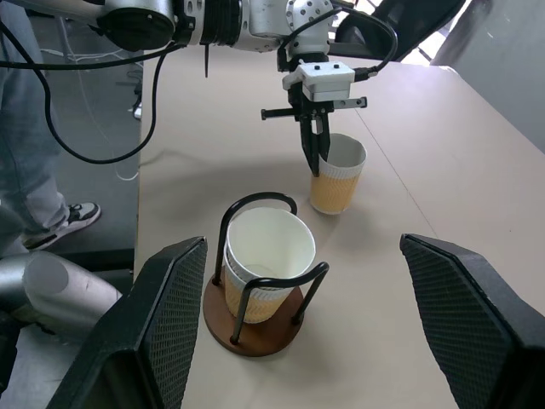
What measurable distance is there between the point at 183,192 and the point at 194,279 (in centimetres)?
35.0

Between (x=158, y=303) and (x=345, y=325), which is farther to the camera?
(x=345, y=325)

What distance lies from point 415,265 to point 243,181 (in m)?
0.374

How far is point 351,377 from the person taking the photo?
31.8cm

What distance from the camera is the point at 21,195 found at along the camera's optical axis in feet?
2.876

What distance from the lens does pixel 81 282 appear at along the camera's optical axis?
18.51 inches

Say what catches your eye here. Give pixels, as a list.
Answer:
- wire cup holder (260, 297)

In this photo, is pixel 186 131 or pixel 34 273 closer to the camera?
pixel 34 273

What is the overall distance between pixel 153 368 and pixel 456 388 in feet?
0.218

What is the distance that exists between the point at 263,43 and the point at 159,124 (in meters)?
0.213

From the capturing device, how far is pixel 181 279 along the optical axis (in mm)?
80

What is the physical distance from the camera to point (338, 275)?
1.278 ft

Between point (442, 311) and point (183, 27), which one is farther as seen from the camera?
point (183, 27)

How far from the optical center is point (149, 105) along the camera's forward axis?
0.531m

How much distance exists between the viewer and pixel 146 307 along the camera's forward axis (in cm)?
6.6

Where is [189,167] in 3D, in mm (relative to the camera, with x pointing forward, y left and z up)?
(461, 109, 52)

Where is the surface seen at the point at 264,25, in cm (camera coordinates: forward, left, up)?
(35.7, 0.4, 19.4)

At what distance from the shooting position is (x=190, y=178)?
1.469 feet
